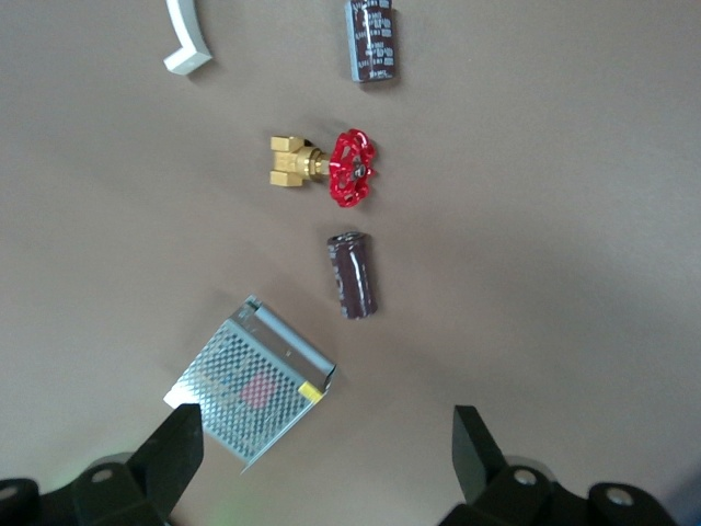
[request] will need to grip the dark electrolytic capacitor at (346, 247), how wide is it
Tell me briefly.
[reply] Just about 24 mm.
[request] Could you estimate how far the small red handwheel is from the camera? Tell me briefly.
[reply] Around 276 mm.
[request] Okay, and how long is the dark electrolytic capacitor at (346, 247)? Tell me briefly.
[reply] Estimated 66 mm.
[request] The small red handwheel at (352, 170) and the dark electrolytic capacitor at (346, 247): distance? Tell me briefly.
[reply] approx 59 mm
